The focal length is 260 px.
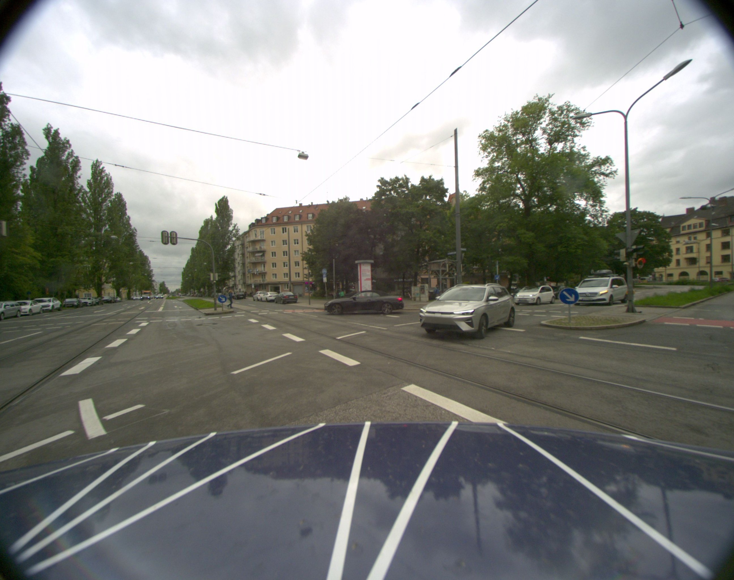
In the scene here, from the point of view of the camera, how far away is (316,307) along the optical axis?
23133 mm

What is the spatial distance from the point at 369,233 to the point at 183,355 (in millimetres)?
24316

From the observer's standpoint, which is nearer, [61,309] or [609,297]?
[609,297]

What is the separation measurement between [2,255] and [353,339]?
5195 centimetres

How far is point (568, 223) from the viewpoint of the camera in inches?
1232

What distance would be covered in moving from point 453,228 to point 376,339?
1160 inches

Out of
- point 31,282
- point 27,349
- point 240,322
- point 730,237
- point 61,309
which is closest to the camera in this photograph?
point 27,349

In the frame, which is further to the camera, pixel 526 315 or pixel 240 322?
pixel 240 322

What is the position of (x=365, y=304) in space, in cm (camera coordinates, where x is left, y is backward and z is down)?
(19, -1468, 67)

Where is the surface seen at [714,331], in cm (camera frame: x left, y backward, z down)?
(-1041, -776, 116)

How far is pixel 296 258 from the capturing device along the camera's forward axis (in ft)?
208

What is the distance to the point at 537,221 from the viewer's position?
30.8 meters

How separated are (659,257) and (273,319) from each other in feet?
249

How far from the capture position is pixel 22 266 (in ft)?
125

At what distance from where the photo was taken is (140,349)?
774cm

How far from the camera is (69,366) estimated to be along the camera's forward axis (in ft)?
19.9

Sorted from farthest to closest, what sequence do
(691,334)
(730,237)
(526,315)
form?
(730,237), (526,315), (691,334)

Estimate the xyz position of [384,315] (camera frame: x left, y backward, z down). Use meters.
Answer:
(-0.92, -14.61, 1.28)

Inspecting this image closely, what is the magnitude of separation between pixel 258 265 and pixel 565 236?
6181 cm

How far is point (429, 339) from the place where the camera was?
7596 mm

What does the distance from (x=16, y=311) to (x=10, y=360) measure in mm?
24420

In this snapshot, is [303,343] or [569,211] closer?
[303,343]

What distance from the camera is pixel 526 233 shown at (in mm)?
29946
